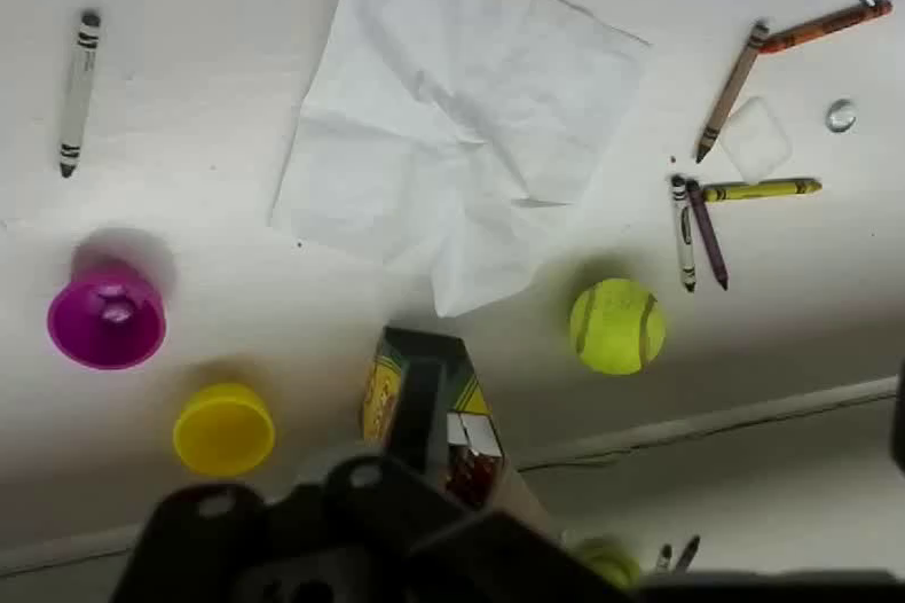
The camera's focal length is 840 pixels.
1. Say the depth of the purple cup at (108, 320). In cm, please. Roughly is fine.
It's about 49 cm away.
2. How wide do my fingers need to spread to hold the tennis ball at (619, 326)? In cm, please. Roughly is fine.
Something like 6 cm.
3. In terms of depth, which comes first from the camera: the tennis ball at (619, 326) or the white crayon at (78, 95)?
The closer one is the white crayon.
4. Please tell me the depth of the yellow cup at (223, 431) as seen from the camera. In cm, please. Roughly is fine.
Approximately 52 cm.
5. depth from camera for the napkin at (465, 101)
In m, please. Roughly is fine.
I'd say 0.48 m.
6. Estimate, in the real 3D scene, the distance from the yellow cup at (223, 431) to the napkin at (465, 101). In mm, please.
They're about 250 mm apart.
